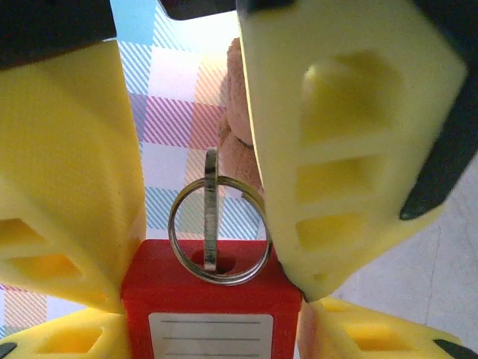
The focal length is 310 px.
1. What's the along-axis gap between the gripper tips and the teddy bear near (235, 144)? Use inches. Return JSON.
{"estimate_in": 15.9}
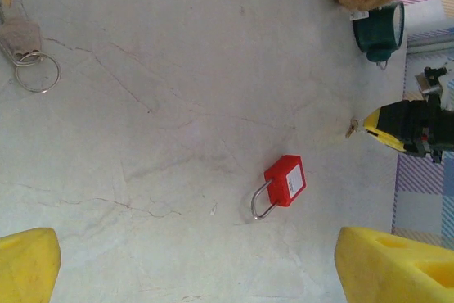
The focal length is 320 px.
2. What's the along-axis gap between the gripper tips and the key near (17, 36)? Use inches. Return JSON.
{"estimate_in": 4.0}
